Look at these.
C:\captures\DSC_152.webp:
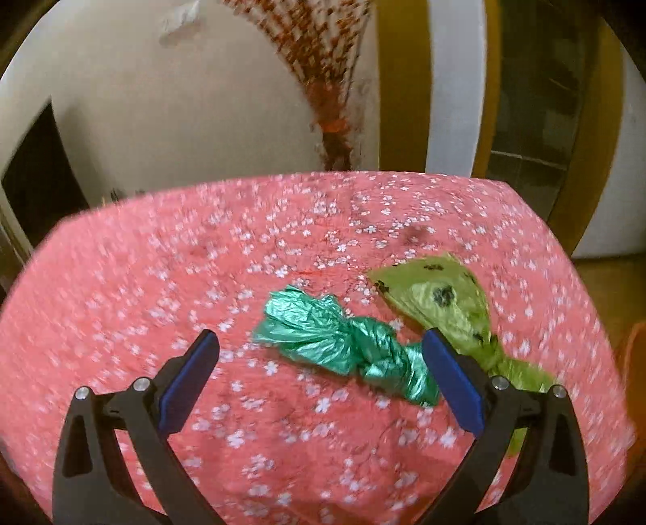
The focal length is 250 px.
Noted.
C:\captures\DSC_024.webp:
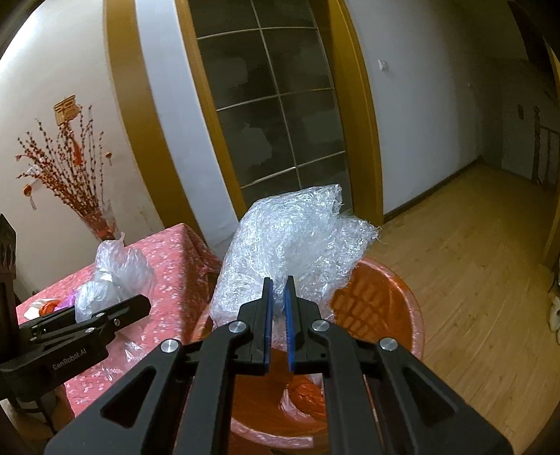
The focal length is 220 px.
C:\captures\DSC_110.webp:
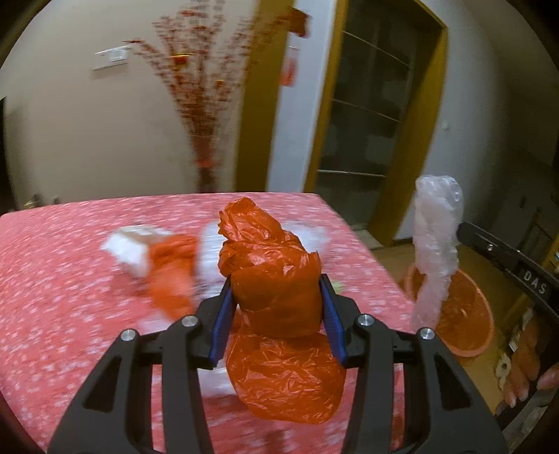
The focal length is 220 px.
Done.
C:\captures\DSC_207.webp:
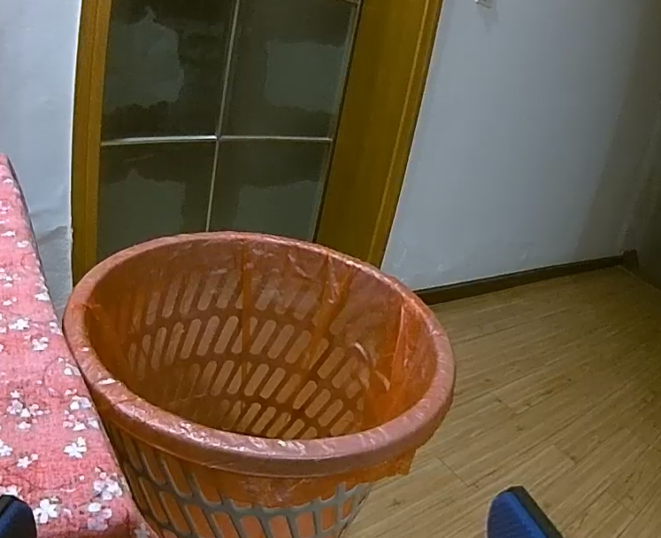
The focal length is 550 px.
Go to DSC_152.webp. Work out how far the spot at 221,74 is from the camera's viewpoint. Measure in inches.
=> 22.7 inches.
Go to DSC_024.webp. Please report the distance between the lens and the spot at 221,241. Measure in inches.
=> 45.6 inches.
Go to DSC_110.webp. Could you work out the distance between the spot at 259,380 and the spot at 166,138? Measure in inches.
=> 38.3 inches.
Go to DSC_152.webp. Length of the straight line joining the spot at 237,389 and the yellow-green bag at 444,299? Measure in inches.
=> 6.3 inches.
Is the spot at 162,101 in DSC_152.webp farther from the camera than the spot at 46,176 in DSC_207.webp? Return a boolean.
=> False
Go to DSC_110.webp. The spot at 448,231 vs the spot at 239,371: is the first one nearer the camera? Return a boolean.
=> False
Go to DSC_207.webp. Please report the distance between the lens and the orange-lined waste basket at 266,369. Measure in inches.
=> 21.4 inches.
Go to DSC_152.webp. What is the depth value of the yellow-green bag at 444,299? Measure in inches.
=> 6.3 inches.
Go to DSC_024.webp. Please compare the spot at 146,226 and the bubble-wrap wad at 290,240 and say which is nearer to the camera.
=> The bubble-wrap wad at 290,240.
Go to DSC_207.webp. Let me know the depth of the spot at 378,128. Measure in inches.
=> 75.4 inches.
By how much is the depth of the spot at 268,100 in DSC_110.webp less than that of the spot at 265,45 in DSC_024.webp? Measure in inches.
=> 13.6 inches.
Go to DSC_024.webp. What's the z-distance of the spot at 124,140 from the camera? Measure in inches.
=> 29.9 inches.
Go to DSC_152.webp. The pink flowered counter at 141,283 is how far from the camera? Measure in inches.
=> 9.2 inches.
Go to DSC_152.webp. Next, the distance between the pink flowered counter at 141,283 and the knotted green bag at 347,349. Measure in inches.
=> 9.6 inches.
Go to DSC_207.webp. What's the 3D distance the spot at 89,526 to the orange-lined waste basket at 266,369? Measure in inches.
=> 14.5 inches.
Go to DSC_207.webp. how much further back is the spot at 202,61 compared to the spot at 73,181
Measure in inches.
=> 17.7 inches.
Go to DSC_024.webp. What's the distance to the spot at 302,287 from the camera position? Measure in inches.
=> 4.9 inches.
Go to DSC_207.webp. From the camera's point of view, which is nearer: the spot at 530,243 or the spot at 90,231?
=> The spot at 90,231.
